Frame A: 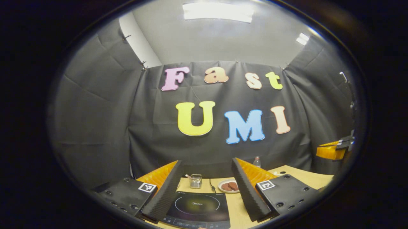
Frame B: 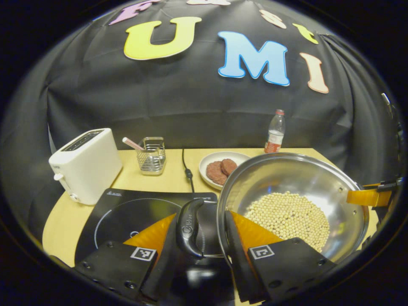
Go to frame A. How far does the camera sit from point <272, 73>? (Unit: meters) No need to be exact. 1.06
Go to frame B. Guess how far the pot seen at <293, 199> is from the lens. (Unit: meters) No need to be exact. 0.20
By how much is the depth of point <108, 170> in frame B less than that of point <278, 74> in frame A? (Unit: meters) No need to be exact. 0.68
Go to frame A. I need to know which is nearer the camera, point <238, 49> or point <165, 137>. point <165, 137>
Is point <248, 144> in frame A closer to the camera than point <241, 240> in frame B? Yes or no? no
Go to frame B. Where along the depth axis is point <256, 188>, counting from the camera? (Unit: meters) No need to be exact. 0.21
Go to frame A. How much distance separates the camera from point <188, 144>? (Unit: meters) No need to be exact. 0.81
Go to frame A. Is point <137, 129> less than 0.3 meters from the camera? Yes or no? no
